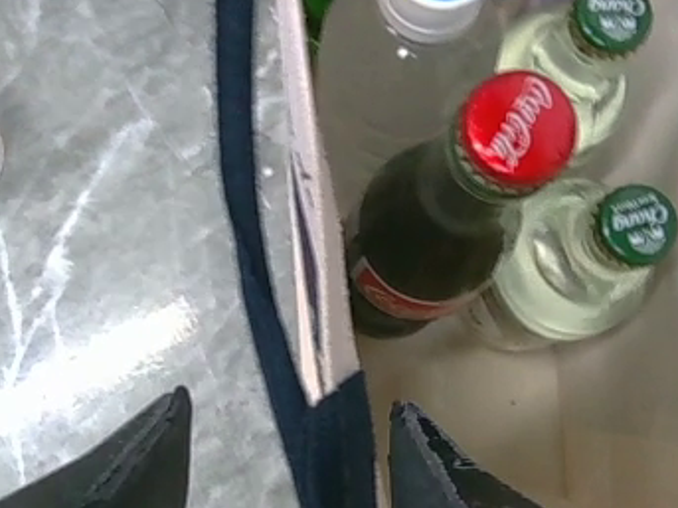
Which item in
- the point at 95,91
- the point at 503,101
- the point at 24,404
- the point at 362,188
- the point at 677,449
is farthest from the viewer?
the point at 95,91

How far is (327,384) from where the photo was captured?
156 millimetres

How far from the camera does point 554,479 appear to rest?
15.32 inches

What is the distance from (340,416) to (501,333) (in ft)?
0.685

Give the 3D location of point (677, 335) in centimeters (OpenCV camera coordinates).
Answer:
(13.0, 3.1, 29.7)

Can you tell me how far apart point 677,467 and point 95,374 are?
0.278 meters

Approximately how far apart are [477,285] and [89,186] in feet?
0.786

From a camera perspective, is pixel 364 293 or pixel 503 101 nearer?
pixel 503 101

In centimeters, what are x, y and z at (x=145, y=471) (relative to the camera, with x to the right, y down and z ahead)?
(-2.8, 3.1, 10.9)

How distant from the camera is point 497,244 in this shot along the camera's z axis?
23.7 centimetres

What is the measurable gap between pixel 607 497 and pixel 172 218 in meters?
0.257

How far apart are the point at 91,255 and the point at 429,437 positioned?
0.323m

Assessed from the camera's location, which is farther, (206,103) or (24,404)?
(206,103)

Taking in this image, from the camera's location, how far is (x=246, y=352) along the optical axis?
405 mm

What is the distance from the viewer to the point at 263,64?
1.411 ft

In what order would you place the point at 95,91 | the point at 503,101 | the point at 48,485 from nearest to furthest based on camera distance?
the point at 48,485 → the point at 503,101 → the point at 95,91

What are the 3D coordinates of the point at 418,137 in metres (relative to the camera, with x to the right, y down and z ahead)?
(0.027, -0.040, 0.273)

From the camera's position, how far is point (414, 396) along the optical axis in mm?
400

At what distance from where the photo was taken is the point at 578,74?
28.2 cm

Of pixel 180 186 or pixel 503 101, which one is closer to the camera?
pixel 503 101

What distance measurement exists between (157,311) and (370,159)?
181 mm

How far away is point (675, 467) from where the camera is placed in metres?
0.291

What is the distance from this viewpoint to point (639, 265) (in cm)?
25.3
